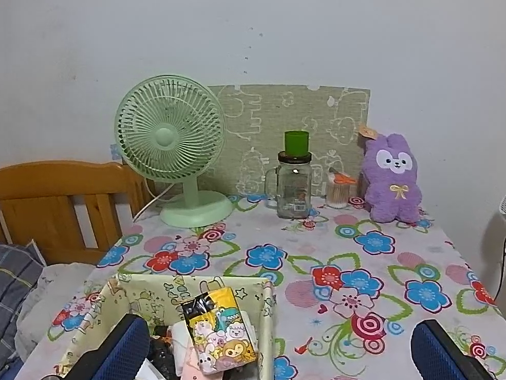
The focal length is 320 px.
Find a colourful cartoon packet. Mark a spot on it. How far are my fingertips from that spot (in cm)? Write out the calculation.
Where the fingertips would meet: at (277, 309), depth ≈ 13.1 cm
Colourful cartoon packet: at (219, 330), depth ≈ 27.0 cm
Forward = object depth - fingertip depth = 27.0 - 13.1 = 13.9 cm
Right of the fingertips ≈ -5.3 cm
Down from the fingertips ≈ 5.9 cm
Distance = sqrt(forward^2 + right^2 + down^2) = sqrt(13.9^2 + (-5.3)^2 + 5.9^2) = 16.0 cm
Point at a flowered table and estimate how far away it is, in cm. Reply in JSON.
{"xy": [326, 274], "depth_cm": 51.8}
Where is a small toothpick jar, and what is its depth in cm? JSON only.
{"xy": [338, 192], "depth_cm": 72.8}
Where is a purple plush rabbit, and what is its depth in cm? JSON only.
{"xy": [393, 179], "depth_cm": 66.8}
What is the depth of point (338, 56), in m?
0.66
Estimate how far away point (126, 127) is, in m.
0.53
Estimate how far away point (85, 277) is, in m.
0.61
